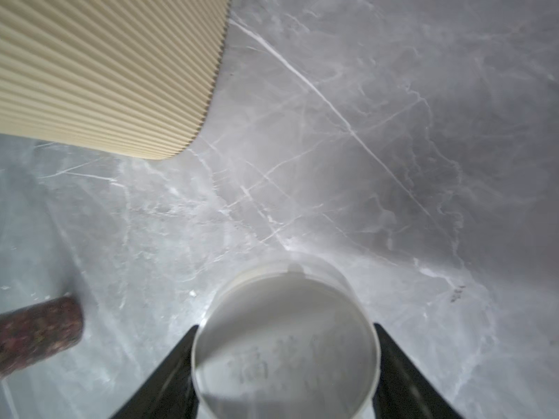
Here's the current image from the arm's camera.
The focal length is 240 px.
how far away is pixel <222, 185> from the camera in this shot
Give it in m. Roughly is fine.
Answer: It's 0.21 meters away.
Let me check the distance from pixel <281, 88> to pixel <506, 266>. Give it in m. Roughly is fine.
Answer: Straight line: 0.19 meters.
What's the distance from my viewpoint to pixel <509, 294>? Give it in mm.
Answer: I'd say 141 millimeters.
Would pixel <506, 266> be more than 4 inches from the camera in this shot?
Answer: yes
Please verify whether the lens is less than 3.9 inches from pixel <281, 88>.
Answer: no
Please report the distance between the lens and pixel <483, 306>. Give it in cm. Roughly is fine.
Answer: Around 14 centimeters.
